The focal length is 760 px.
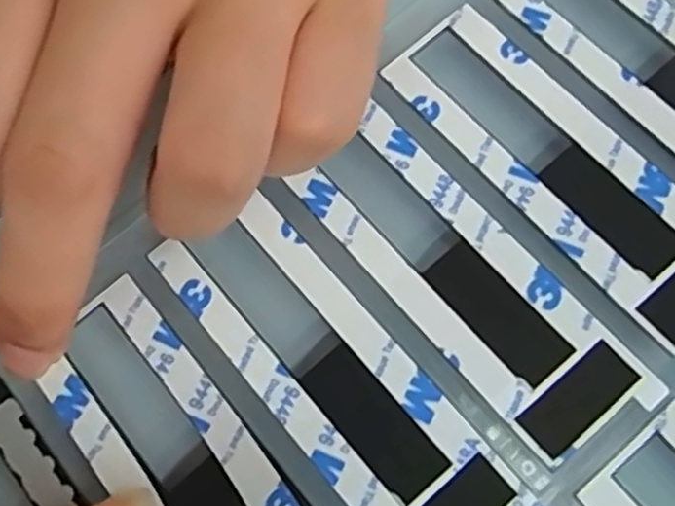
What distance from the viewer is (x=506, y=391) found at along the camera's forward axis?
0.15 meters

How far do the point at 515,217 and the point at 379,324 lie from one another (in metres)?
0.04

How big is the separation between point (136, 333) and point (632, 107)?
0.12 metres

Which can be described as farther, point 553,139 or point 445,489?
point 553,139

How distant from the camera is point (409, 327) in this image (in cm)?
15.3

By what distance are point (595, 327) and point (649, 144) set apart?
0.04m

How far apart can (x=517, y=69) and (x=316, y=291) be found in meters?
0.07

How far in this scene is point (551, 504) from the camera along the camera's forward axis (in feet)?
0.46

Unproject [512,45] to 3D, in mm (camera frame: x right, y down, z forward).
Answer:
(39, -47, 169)

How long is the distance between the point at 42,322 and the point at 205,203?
0.04 metres

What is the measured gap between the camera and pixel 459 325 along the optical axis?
151 millimetres

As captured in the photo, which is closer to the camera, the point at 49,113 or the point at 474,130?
the point at 49,113

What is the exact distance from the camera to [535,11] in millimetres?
172

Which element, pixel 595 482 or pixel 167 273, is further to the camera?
pixel 167 273

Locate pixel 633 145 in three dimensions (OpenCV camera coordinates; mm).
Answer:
(63, -23, 159)

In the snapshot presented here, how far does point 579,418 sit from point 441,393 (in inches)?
1.03

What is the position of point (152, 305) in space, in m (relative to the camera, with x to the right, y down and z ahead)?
(-0.039, 0.011, 0.160)

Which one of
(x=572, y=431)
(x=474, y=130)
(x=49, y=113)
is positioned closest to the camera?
(x=49, y=113)

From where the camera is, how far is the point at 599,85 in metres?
0.17

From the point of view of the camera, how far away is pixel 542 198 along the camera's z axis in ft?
0.52

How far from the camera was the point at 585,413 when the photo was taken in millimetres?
144

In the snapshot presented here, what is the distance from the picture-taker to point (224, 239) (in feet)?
0.54

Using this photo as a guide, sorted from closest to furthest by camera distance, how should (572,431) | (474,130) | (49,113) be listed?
(49,113) → (572,431) → (474,130)
